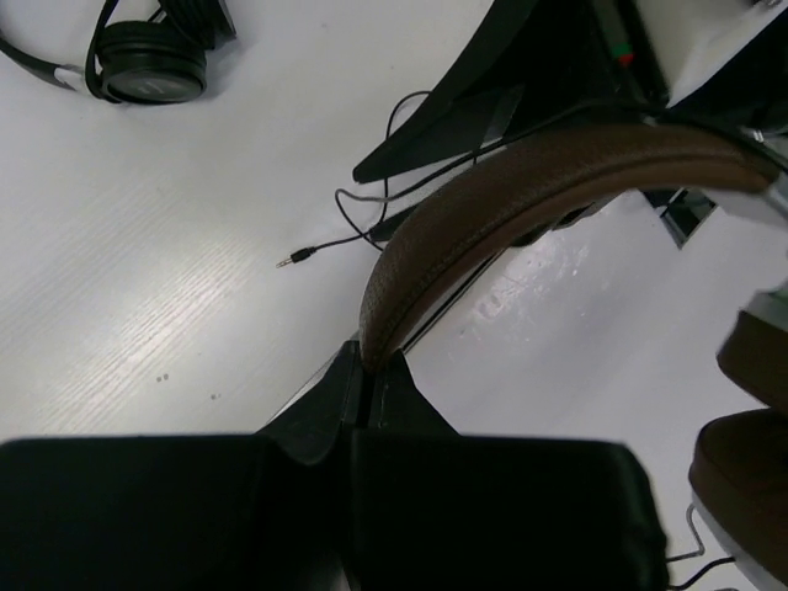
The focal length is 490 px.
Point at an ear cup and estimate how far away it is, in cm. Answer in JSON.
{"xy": [152, 67], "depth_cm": 30.3}
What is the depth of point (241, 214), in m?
0.38
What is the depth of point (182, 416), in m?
0.38
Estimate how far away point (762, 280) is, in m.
0.50
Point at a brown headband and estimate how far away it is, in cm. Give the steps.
Pixel: (550, 175)
Edge pixels: (365, 294), (711, 134)
Apparent span = √((711 − 365)² + (294 − 134)²) = 381 px
Physical span ≈ 8.9 cm
Distance = focal length × physical span / apparent span = 490 × 8.9 / 381 = 11.4 cm
